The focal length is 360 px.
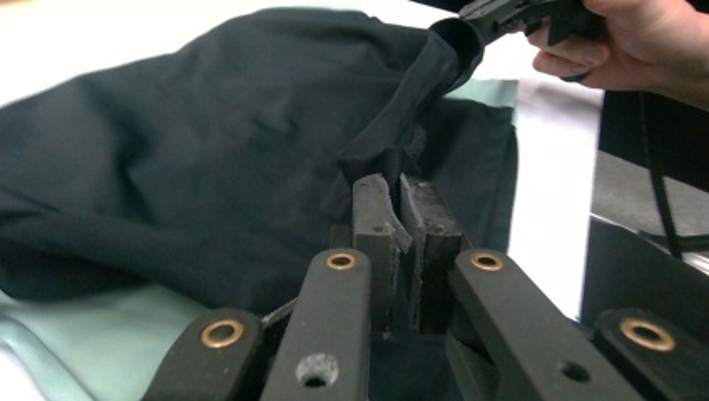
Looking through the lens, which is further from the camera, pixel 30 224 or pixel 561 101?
pixel 561 101

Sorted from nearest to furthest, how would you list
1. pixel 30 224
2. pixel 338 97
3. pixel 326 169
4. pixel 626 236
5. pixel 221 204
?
pixel 30 224 → pixel 221 204 → pixel 326 169 → pixel 338 97 → pixel 626 236

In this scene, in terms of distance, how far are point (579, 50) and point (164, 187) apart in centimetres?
30.7

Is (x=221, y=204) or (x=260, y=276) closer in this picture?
(x=260, y=276)

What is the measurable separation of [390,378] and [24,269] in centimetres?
15.3

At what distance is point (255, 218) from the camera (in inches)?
7.22

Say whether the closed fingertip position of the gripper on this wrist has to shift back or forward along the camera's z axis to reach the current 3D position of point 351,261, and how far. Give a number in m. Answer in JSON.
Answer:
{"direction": "back", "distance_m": 0.037}

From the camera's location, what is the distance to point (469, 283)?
6.7cm

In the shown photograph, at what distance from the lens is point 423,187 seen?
0.10 m

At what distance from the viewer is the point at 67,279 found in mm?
151

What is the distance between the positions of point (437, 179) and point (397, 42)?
4.54 inches

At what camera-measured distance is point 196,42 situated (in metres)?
0.26

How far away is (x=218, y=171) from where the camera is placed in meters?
0.20

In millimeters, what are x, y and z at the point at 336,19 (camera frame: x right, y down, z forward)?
(-14, -139, 277)

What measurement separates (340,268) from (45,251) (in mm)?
145

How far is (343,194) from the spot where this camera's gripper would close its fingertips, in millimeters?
88

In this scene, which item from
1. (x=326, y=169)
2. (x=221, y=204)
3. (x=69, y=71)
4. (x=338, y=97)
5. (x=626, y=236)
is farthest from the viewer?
(x=626, y=236)

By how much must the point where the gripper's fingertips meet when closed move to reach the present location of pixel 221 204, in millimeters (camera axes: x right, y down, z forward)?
(-77, 0, 72)

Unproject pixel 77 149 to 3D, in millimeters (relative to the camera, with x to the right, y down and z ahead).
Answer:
(-139, -26, 181)

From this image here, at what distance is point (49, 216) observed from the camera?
151 mm

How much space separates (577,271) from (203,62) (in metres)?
0.26

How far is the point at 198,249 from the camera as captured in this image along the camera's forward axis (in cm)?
16.5

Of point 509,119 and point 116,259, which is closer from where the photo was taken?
point 116,259

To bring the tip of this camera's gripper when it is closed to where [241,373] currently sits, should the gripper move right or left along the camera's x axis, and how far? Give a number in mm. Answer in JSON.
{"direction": "left", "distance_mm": 26}

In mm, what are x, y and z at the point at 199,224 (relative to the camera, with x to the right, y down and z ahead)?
(-75, 12, 175)

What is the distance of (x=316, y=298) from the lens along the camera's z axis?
0.06 m

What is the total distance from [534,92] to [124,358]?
0.37 metres
